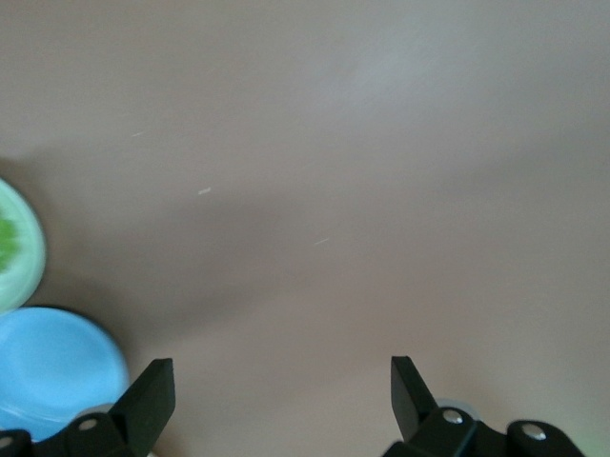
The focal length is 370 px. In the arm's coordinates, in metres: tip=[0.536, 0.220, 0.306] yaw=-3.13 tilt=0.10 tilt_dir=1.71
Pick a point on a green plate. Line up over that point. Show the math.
Green plate: at (22, 238)
Spot straight below the gripper: (292, 223)
Gap right in the picture ≈ -0.327 m
Gap up in the picture ≈ -0.009 m
Picture right, in the arm's axes = (cos(yaw), sin(yaw)) = (cos(-3.13), sin(-3.13)) = (-1.000, -0.012)
Picture up, in the arm's axes = (-sin(yaw), cos(yaw)) = (0.012, -1.000)
Move = gap right × picture right + gap up × picture up = -0.327 × (-1.000, -0.012) + (-0.009) × (0.012, -1.000) = (0.327, 0.013) m
Target = tip + move = (0.536, 0.220) + (0.327, 0.013) = (0.863, 0.233) m
Length of the move = √(0.327² + 0.013²) = 0.327 m
Lined up to begin with (within 0.02 m)? 0.327 ≥ 0.02, so no
